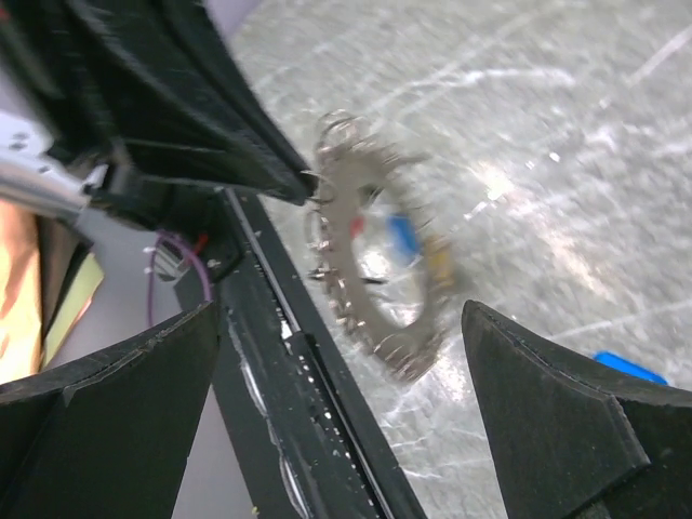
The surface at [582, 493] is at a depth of 0.072 m.
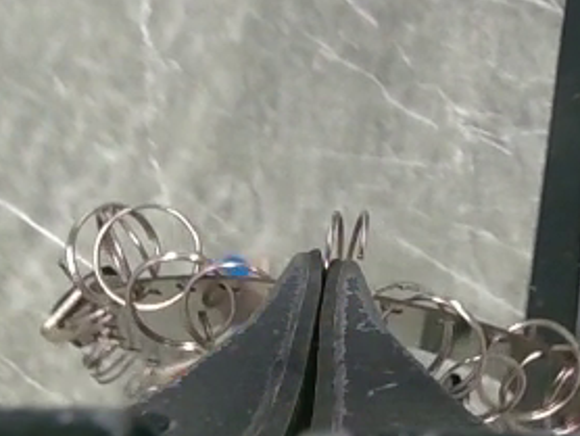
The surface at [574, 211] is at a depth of 0.528 m.
